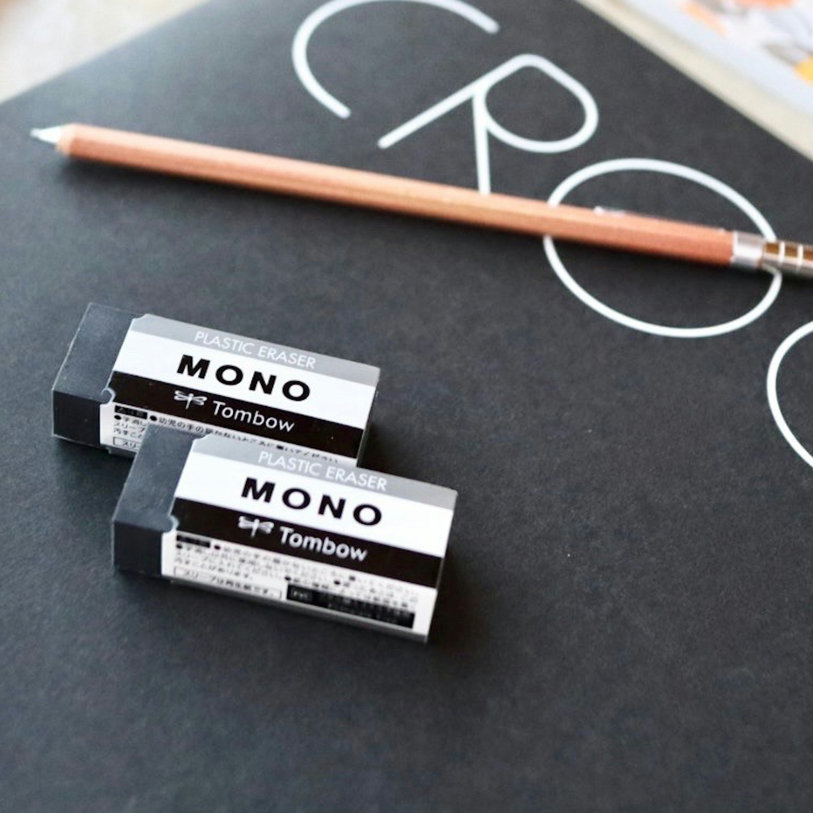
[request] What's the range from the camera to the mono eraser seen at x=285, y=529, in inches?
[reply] About 11.5 inches from the camera.
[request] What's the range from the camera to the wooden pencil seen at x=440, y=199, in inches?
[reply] About 13.7 inches from the camera.
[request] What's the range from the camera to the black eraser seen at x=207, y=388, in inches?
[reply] About 12.1 inches from the camera.
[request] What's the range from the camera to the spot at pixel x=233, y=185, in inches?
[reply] About 13.7 inches from the camera.
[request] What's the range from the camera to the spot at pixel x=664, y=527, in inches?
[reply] About 12.3 inches from the camera.
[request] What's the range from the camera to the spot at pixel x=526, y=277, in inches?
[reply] About 13.4 inches from the camera.
